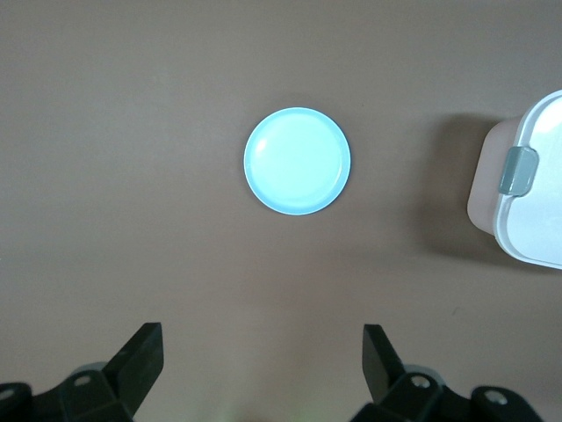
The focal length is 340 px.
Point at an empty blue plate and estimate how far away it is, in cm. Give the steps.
Location: (297, 161)
Edges: (243, 161), (350, 161)
Apparent size = 350 - 243 = 107 px
Real size ~ 18.8 cm
Distance = focal length * real size / apparent size = 340 * 18.8 / 107 = 59.7 cm
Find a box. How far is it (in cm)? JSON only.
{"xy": [527, 185], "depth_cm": 45.5}
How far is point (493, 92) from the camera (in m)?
0.586
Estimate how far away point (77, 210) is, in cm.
63.5
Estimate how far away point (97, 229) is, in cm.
63.9
